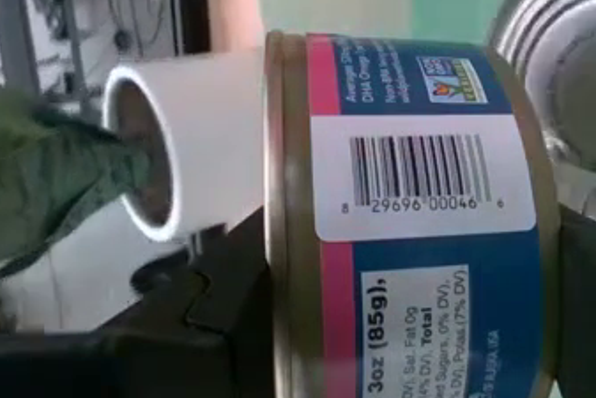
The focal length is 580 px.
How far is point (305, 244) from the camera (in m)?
0.077
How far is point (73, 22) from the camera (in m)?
2.734
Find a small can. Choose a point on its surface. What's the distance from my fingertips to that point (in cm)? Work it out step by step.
Where the fingertips would meet: at (413, 216), depth ≈ 11.0 cm
Small can: at (412, 214), depth ≈ 7.9 cm
Forward = object depth − fingertip depth = 7.9 − 11.0 = -3.1 cm
Right of the fingertips ≈ -0.3 cm
Down from the fingertips ≈ -0.5 cm
Distance = √(forward² + right² + down²) = √((-3.1)² + (-0.3)² + (-0.5)²) = 3.2 cm
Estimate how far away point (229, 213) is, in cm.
30.0
